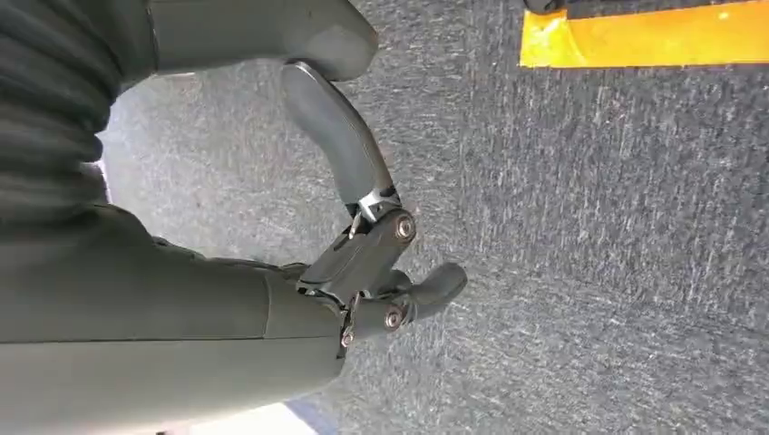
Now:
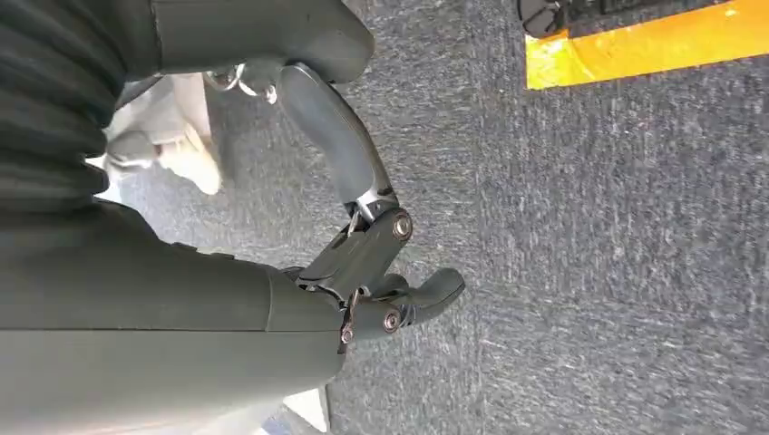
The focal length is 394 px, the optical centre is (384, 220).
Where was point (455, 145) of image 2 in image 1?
[443, 113]
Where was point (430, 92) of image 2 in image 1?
[423, 55]
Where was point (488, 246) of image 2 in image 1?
[464, 215]
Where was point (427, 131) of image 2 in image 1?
[417, 95]
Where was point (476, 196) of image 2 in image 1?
[458, 165]
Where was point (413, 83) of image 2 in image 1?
[407, 43]
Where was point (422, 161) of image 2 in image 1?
[408, 125]
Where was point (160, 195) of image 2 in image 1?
[139, 126]
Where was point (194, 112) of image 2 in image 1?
hidden
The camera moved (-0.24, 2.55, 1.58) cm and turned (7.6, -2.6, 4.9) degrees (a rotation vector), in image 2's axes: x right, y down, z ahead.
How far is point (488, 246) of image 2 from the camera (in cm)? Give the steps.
In image 1: (464, 215)
Lens distortion: small
With the camera's turn undone = (464, 215) rotated by (-7.6, 2.6, -4.9) degrees = (485, 260)
Disparity in y = 260 − 246 = 14 px
Pixels from centre = 260 − 220 = 40 px
Depth = (focal length × move down − pixels from centre × move ahead) ÷ disparity = (394 × 2.55 − 40 × 1.58) ÷ 14 = (1004.7 − 63.2) ÷ 14 = 941.5 ÷ 14 = 67.2 cm
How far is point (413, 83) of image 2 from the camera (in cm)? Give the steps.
In image 1: (407, 43)
Lens distortion: small
With the camera's turn undone = (407, 43) rotated by (-7.6, 2.6, -4.9) degrees = (411, 100)
Disparity in y = 100 − 83 = 17 px
Pixels from centre = 100 − 220 = -120 px
Depth = (focal length × move down − pixels from centre × move ahead) ÷ disparity = (394 × 2.55 − (-120) × 1.58) ÷ 17 = (1004.7 − (-189.6)) ÷ 17 = 1194.3 ÷ 17 = 70.3 cm
